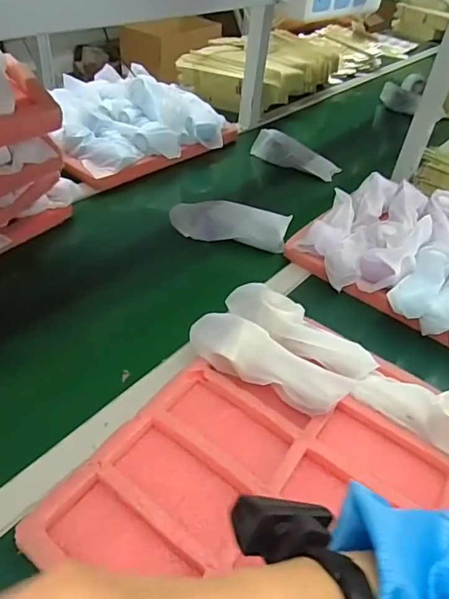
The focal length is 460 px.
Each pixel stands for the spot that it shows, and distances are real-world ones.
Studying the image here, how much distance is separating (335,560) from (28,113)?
62.7 centimetres

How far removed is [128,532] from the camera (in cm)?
43.7

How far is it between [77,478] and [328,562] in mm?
285

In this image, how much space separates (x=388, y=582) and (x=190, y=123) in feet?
3.21

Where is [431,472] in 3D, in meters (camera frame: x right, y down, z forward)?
(0.230, 0.193, 0.513)

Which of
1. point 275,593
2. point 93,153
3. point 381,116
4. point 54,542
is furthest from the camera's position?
point 381,116

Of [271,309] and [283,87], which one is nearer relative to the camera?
[271,309]

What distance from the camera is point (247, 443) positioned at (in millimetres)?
512

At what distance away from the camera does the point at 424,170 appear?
3.397 feet

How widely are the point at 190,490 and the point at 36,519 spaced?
14.7 cm

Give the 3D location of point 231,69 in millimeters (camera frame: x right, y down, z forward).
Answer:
(19, -624, 1248)

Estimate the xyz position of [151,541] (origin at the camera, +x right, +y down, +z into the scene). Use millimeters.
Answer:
(-69, 228, 433)

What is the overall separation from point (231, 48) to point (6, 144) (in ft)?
3.23

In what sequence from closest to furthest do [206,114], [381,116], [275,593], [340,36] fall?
1. [275,593]
2. [206,114]
3. [381,116]
4. [340,36]

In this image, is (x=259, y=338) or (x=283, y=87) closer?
(x=259, y=338)

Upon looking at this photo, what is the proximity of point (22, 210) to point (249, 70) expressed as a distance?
0.70 m

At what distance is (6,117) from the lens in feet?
1.98

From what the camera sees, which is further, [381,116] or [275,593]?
[381,116]

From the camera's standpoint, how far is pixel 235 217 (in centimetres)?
80.9

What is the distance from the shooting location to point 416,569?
263mm

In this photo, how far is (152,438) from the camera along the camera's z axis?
1.686 feet

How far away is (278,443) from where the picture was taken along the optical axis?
1.698 feet

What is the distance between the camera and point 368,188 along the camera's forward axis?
2.901 ft
